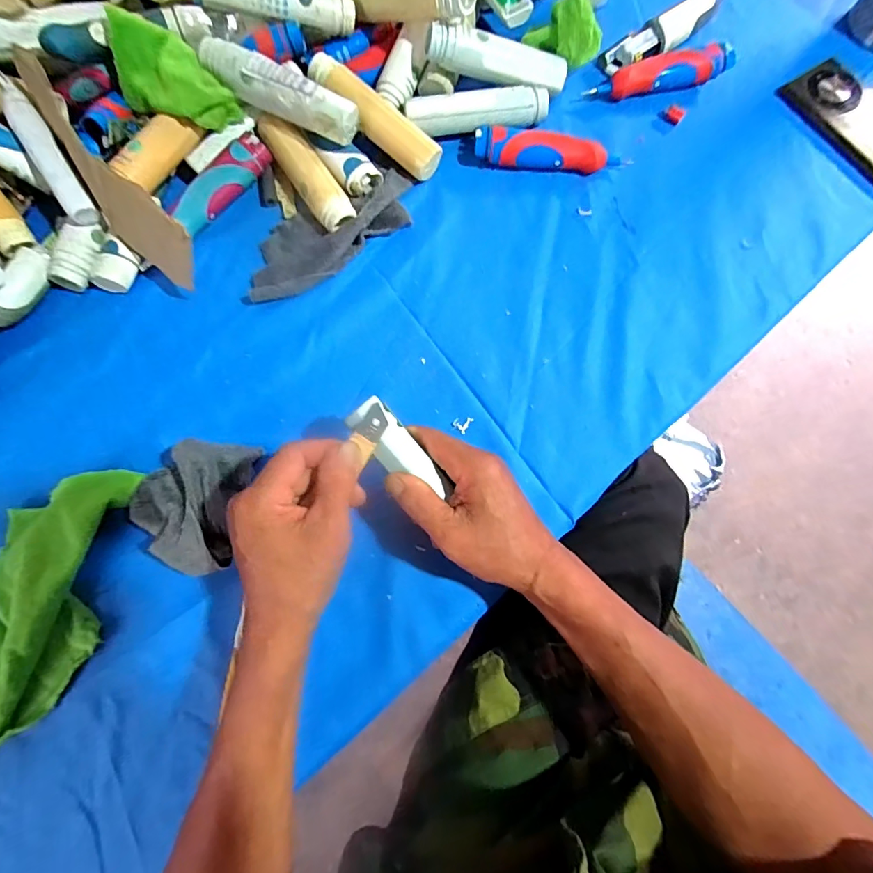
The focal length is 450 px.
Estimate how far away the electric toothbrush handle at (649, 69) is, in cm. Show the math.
Endpoints: (583, 92), (735, 62)
True size ~ 15.8 cm
Apparent size = sqrt((735 - 583)**2 + (92 - 62)**2) = 155 px
Distance from the camera = focal length * true size / apparent size = 450 * 15.8 / 155 = 45.9 cm
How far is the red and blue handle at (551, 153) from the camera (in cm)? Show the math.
Endpoints: (473, 146), (611, 158)
True size ~ 13.4 cm
Apparent size = sqrt((611 - 473)**2 + (158 - 146)**2) = 139 px
Distance from the camera = focal length * true size / apparent size = 450 * 13.4 / 139 = 43.4 cm
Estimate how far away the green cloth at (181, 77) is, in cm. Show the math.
Endpoints: (106, 8), (218, 131)
True size ~ 14.4 cm
Apparent size = sqrt((218 - 106)**2 + (131 - 8)**2) = 166 px
Distance from the camera = focal length * true size / apparent size = 450 * 14.4 / 166 = 39.0 cm
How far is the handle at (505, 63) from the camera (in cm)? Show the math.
Endpoints: (428, 37), (565, 82)
True size ~ 13.8 cm
Apparent size = sqrt((565 - 428)**2 + (82 - 37)**2) = 144 px
Distance from the camera = focal length * true size / apparent size = 450 * 13.8 / 144 = 43.1 cm
